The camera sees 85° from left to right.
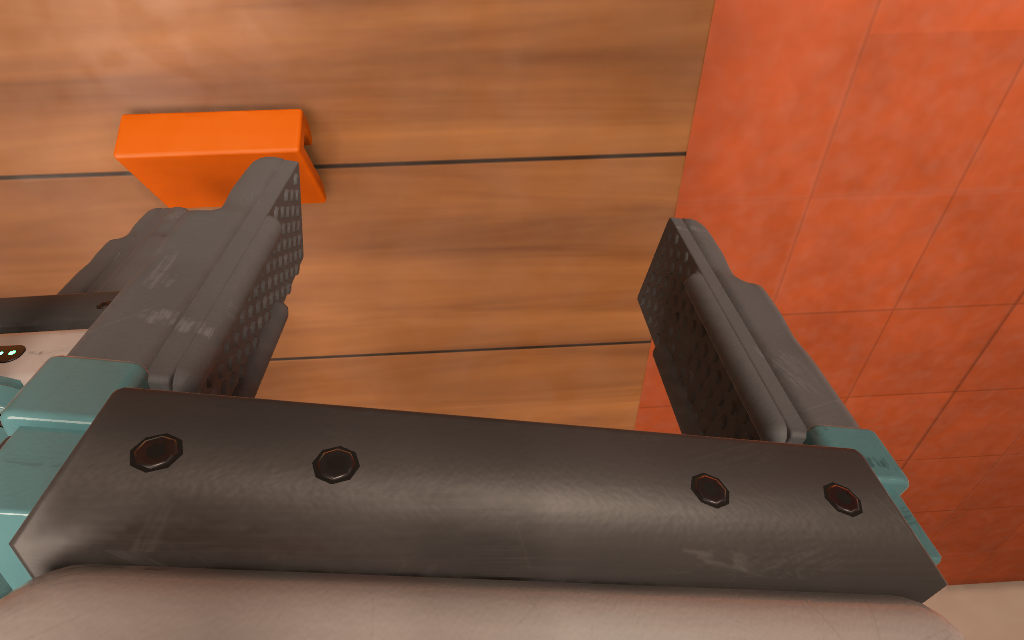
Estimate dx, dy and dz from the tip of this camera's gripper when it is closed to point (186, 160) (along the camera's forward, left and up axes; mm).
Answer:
(126, 154, 56)

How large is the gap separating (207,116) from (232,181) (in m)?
0.033

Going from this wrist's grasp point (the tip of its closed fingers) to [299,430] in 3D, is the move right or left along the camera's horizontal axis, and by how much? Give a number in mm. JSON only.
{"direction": "left", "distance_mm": 17}

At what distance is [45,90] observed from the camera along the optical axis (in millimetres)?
276

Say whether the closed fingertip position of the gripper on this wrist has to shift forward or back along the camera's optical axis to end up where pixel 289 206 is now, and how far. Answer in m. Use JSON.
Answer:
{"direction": "back", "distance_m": 0.022}

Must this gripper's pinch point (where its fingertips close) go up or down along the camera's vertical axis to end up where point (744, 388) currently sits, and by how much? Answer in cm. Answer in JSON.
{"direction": "down", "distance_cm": 3.5}

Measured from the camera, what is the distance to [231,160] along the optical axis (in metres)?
0.280

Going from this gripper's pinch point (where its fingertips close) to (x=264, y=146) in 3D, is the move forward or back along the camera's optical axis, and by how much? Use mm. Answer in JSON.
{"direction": "forward", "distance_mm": 124}

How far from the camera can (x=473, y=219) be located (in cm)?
33.4

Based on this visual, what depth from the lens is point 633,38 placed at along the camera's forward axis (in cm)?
27.6

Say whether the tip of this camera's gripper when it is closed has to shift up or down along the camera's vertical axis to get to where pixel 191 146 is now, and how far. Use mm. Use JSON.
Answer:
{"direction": "up", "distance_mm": 62}

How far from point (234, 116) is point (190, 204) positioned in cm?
6.6

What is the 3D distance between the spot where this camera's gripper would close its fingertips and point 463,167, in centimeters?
17.4

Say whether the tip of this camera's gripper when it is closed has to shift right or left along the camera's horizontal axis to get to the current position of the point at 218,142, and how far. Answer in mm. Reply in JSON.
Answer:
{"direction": "left", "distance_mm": 137}

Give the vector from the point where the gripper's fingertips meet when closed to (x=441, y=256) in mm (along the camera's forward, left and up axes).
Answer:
(197, 37, 17)

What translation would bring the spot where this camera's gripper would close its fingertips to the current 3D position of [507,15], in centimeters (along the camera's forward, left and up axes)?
(11.5, -0.5, 12.2)

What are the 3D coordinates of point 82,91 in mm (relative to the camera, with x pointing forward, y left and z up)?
(277, 212, 113)

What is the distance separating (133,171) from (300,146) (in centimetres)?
8.8

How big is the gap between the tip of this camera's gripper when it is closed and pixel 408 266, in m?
0.208

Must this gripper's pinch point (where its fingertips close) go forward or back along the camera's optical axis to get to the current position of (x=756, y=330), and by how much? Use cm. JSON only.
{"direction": "back", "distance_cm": 3.8}
